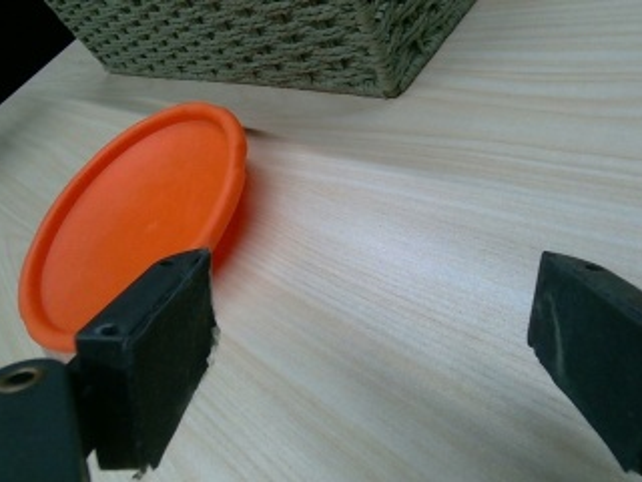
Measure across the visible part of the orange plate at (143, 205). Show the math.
Physical size ≈ 14.7 cm
Edge pixels: (21, 298), (244, 133)
Size in the image = √((244 - 21)² + (298 - 133)²) = 277 px
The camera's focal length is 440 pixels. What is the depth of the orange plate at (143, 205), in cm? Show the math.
Distance = focal length · physical size / size in the image = 440 · 14.7 / 277 = 23.4 cm
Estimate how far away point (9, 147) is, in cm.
45.6
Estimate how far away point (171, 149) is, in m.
0.260
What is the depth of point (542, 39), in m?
0.199
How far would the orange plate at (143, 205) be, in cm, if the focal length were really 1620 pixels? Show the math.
Distance = focal length · physical size / size in the image = 1620 · 14.7 / 277 = 86.0 cm
